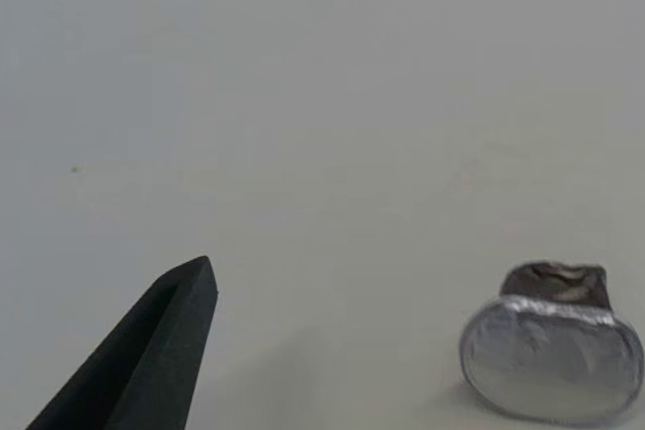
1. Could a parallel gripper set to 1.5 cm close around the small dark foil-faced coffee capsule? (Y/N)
N.
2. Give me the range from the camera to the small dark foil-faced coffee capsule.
12.7 cm.
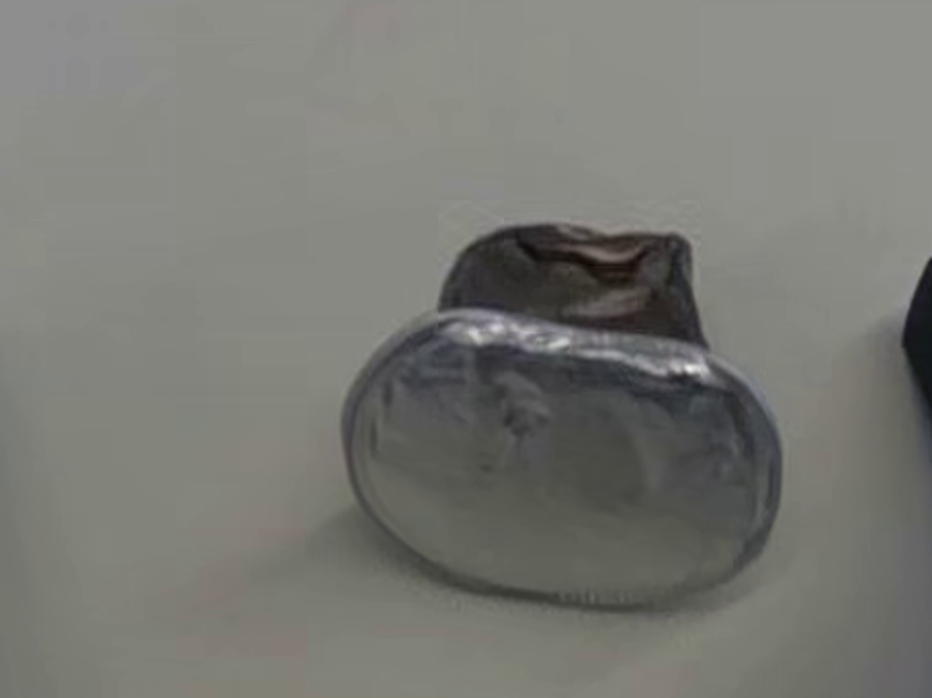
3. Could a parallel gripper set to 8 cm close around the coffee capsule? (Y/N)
Y.
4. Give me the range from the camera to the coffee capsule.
10.6 cm.
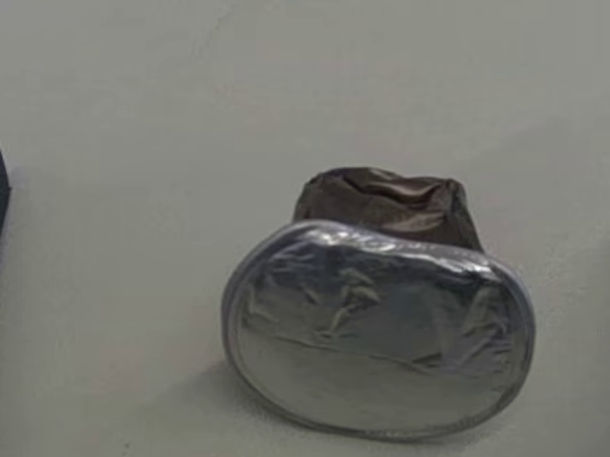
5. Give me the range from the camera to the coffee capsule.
10.2 cm.
